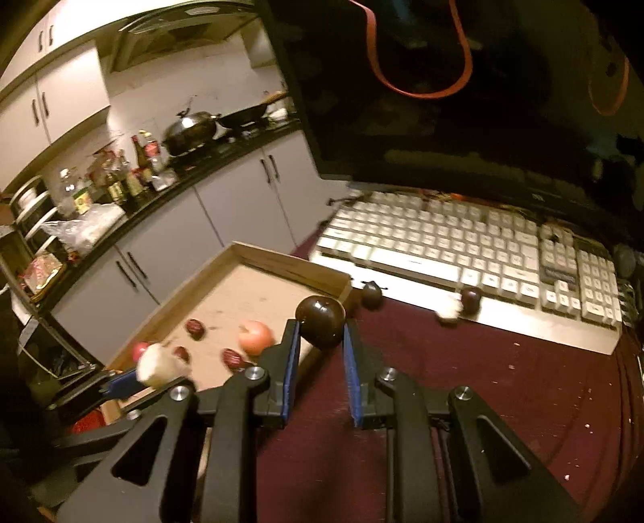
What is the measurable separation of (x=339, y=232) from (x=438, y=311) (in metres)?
0.16

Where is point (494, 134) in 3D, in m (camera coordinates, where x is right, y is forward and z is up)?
(0.209, 0.209, 0.156)

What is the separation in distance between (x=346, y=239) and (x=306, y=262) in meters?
0.07

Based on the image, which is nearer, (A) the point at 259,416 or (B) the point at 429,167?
(A) the point at 259,416

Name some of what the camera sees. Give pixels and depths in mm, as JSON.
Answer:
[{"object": "maroon desk cloth", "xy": [484, 365], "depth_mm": 175}]

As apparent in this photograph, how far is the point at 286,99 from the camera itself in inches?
59.36

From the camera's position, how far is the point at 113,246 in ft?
2.10

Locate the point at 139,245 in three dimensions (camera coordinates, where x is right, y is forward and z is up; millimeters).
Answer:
(-648, 725, 73)

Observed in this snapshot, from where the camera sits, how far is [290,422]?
0.602 feet

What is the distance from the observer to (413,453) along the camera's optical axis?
0.04 meters

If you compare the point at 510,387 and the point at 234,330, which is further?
the point at 234,330

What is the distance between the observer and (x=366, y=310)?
25.9 cm

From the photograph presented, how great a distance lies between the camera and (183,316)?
11.88 inches

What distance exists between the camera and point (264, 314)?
281 mm

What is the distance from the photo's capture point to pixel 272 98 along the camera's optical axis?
107.0cm

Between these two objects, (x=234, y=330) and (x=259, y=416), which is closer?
(x=259, y=416)

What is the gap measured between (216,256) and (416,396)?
0.33 metres
